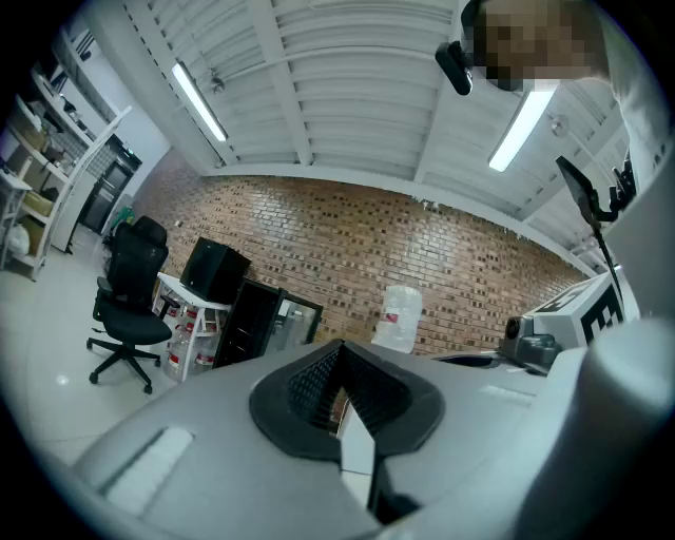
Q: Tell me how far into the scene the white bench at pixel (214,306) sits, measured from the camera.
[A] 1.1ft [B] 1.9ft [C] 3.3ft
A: C
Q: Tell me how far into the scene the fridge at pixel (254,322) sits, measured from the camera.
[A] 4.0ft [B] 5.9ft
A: A
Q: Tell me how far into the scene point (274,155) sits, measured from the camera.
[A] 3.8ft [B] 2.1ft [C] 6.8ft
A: C
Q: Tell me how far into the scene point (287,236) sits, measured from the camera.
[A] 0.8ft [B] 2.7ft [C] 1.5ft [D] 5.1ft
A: D
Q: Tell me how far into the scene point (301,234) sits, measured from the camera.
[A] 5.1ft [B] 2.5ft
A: A
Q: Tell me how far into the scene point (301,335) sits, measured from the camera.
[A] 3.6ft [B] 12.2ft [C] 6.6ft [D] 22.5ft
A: A
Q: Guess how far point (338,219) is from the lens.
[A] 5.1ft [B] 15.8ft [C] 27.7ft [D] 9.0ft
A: A
